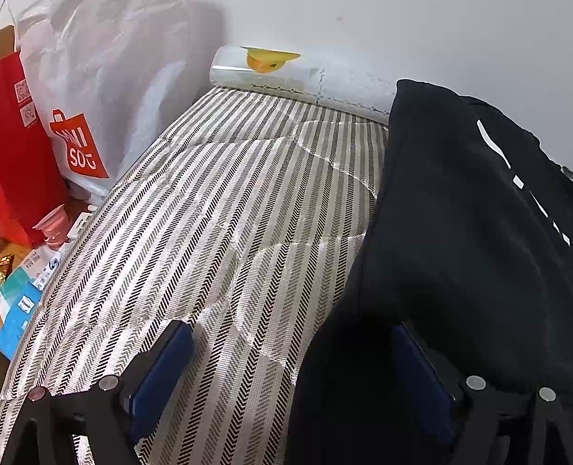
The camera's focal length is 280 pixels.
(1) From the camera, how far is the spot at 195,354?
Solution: The depth is 114 mm.
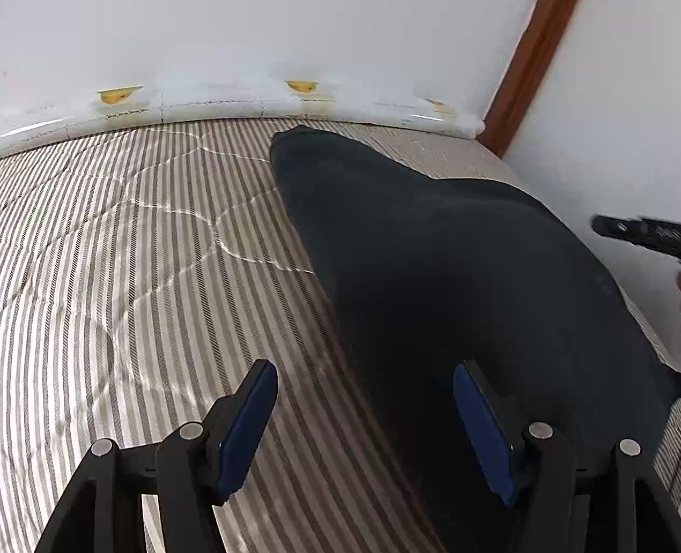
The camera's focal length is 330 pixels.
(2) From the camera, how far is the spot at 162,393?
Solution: The depth is 138 mm.
